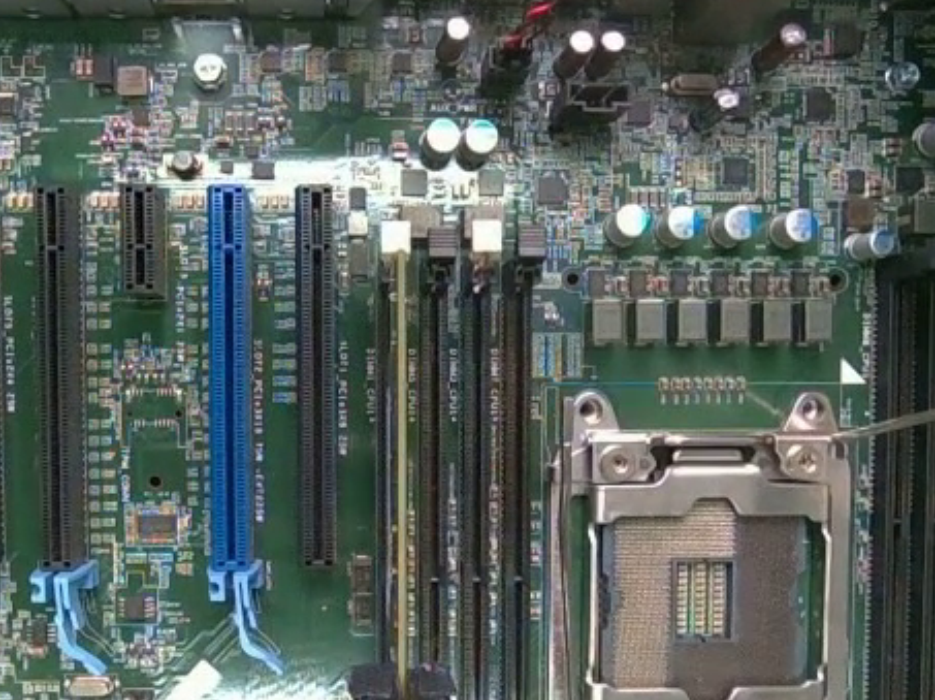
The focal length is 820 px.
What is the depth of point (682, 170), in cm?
19.9
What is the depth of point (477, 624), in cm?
19.9
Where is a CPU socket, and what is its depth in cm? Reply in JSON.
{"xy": [717, 529], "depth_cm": 19.9}
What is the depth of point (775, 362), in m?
0.201
